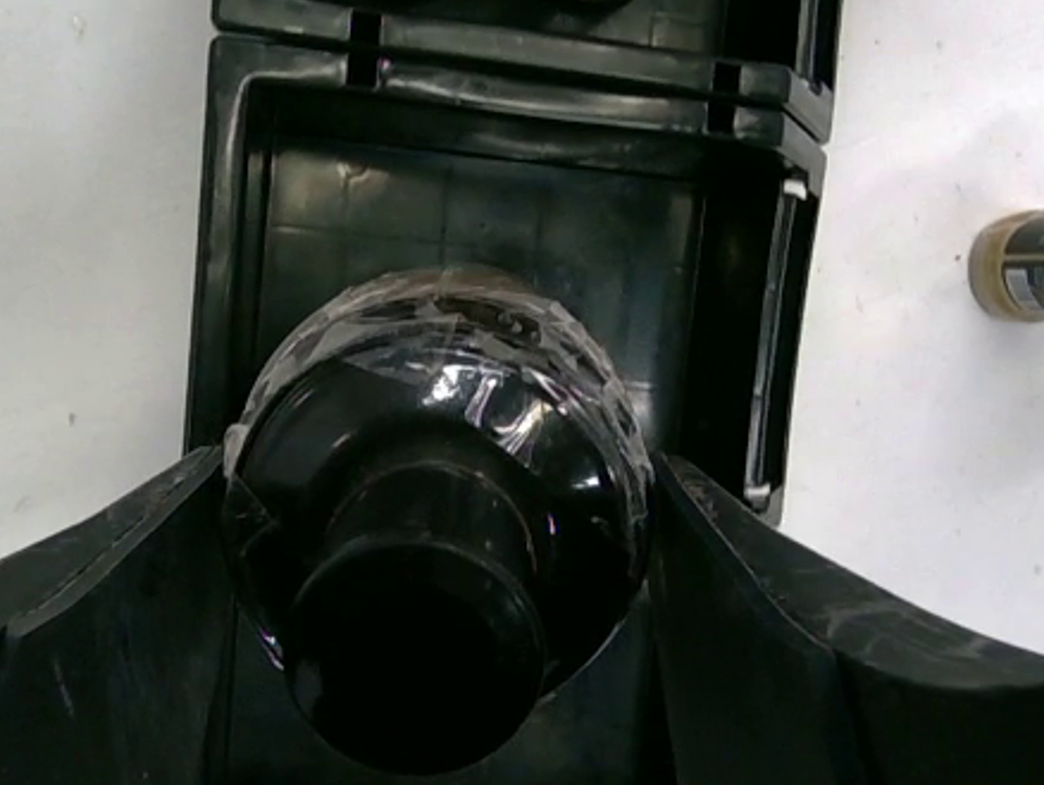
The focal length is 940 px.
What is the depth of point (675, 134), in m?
0.233
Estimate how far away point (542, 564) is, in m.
0.111
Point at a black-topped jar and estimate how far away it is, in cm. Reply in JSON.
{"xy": [437, 466], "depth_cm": 10.5}
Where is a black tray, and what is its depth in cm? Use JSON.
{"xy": [740, 25], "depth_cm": 29.9}
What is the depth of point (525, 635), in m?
0.091
